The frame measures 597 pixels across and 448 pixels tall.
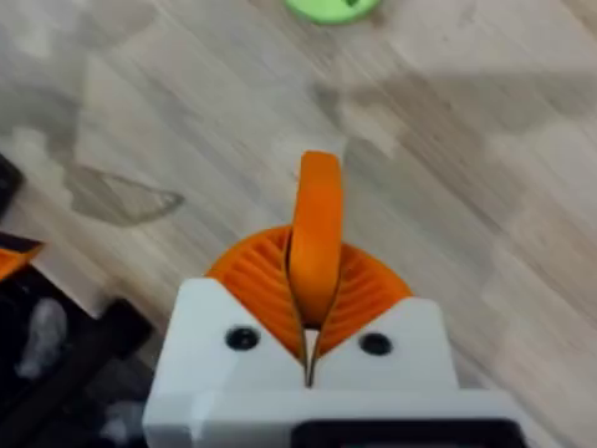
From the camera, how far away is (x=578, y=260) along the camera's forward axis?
1.147ft

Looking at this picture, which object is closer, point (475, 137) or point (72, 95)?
point (475, 137)

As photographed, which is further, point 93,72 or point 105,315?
point 105,315

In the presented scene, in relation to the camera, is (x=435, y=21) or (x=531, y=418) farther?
(x=531, y=418)

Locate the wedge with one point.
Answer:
(317, 254)

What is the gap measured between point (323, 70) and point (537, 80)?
0.152 meters

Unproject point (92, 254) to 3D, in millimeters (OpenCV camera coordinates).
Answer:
(-187, 28, 414)

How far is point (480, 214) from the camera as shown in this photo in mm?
353

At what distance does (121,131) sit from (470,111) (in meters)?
0.278

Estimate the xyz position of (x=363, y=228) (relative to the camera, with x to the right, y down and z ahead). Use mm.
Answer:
(53, 3, 370)

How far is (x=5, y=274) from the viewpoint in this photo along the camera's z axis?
23.2cm

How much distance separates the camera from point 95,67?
366 millimetres

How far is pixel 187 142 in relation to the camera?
0.372 m

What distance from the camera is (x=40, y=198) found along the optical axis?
0.407m

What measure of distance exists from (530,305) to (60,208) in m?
0.408

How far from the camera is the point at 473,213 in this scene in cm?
35.3

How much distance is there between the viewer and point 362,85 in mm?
340

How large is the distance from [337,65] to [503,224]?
17.5cm
